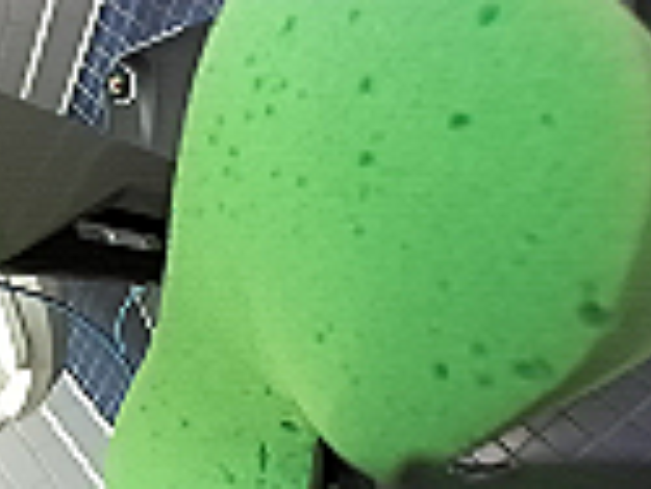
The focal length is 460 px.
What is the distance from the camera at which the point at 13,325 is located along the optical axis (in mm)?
598

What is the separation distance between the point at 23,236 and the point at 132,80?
49.3 cm

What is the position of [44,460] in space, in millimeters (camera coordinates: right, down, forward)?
(-694, 536, 1044)

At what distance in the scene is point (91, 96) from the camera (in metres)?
0.849

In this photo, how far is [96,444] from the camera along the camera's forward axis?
1.114 metres

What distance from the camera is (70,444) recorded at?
3.559ft

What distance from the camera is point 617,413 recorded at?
493 millimetres

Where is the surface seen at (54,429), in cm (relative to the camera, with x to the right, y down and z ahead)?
(-70.7, 48.5, 111.0)

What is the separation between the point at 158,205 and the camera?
0.261 metres

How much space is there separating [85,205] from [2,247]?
0.140 ft

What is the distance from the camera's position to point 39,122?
0.194 meters

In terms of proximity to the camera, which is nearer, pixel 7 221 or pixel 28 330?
pixel 7 221

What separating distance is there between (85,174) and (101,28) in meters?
0.747

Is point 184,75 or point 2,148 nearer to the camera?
point 2,148

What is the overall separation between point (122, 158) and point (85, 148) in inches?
0.80

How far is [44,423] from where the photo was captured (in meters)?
1.109
